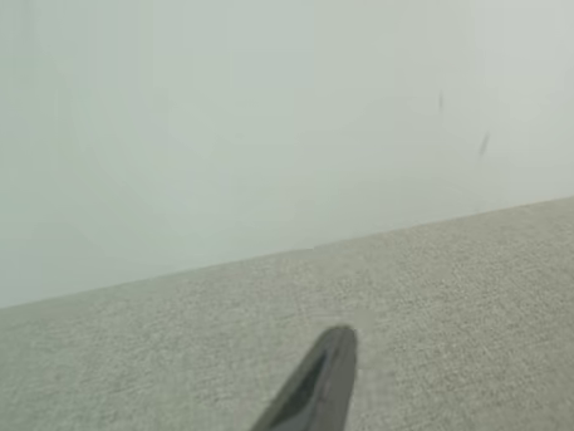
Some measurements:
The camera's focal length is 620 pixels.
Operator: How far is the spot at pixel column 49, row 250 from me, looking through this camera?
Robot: 50.9 cm
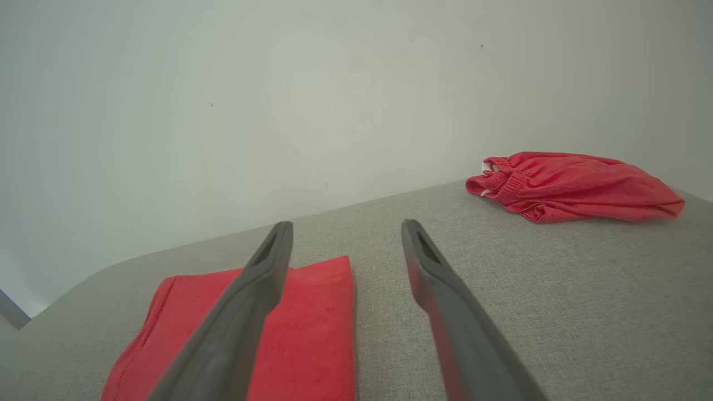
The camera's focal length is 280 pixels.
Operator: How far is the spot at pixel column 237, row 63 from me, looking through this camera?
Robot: 57.4 cm
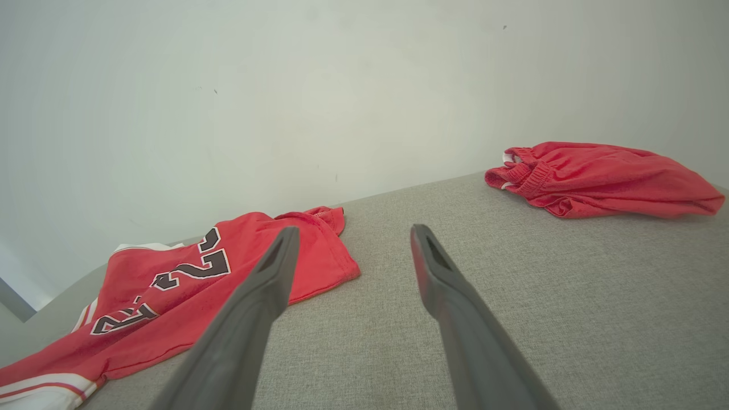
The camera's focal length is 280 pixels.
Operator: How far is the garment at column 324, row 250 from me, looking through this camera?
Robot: 32.5 cm
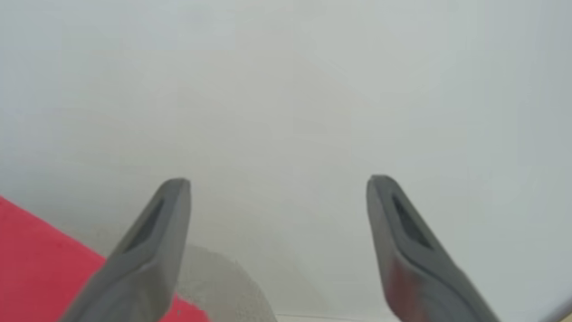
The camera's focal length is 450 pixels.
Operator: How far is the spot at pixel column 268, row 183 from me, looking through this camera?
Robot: 47.6 cm
